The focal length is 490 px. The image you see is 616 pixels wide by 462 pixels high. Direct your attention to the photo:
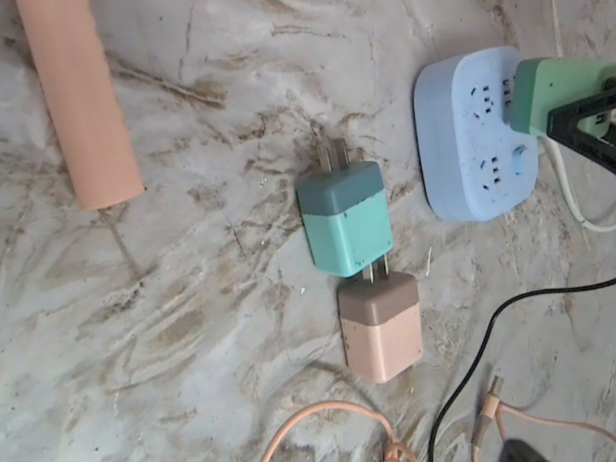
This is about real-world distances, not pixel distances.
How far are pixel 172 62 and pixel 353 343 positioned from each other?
166mm

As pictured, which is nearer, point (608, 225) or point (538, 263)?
point (538, 263)

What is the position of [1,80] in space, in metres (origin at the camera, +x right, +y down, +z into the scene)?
(-0.108, -0.049, 0.155)

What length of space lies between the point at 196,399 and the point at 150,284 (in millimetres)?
55

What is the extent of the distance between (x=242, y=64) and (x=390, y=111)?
10.9 centimetres

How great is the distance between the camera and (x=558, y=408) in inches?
18.60

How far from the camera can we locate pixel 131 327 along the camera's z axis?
0.196 metres

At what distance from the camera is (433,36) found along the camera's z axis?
12.90 inches

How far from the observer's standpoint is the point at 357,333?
27.0 centimetres

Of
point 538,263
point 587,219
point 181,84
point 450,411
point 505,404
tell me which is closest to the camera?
point 181,84

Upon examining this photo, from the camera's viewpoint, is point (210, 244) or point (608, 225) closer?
point (210, 244)

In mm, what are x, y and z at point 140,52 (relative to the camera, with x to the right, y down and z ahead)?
(-70, -69, 191)

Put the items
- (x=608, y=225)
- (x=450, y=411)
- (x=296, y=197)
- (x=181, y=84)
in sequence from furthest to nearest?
(x=608, y=225)
(x=450, y=411)
(x=296, y=197)
(x=181, y=84)

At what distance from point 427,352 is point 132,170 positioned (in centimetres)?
23.5

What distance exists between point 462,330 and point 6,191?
0.304 m

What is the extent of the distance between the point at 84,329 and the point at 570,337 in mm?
441

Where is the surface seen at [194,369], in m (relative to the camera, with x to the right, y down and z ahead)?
(-0.052, 0.058, 0.218)

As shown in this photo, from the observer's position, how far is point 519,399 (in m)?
0.425

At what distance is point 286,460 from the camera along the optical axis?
25.9 centimetres

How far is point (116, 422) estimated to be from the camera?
0.636 feet

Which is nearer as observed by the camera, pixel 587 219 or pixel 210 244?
pixel 210 244

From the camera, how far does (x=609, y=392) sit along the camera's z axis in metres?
0.553

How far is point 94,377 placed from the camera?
7.34 inches
